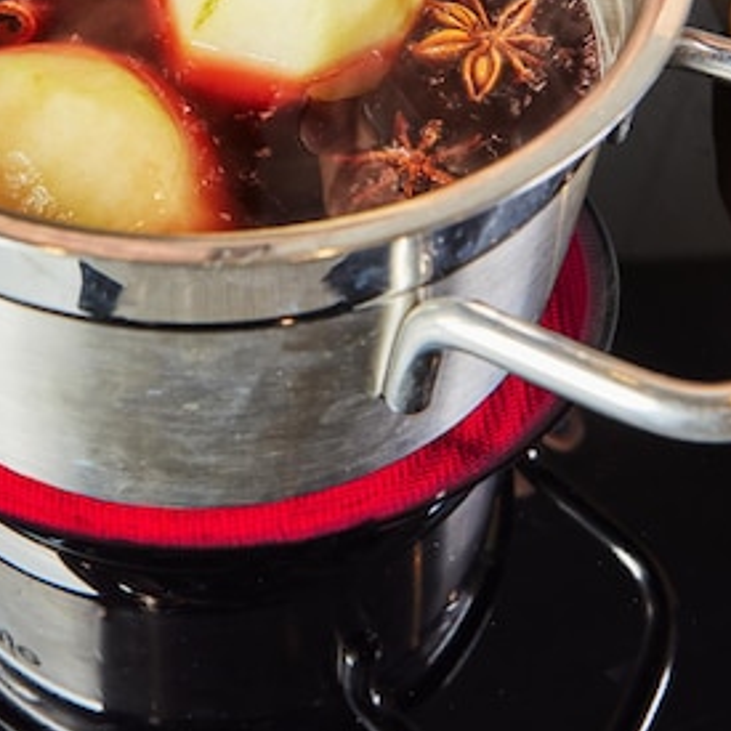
From the viewpoint of this photo, the star anise seen at <485, 41> is 56.2 cm away.
The nearer to the camera, of the spot at pixel <62, 421> and the spot at pixel <663, 206>, is the spot at pixel <62, 421>.
The picture puts the spot at pixel <256, 575> at a depth of 54.3 cm.
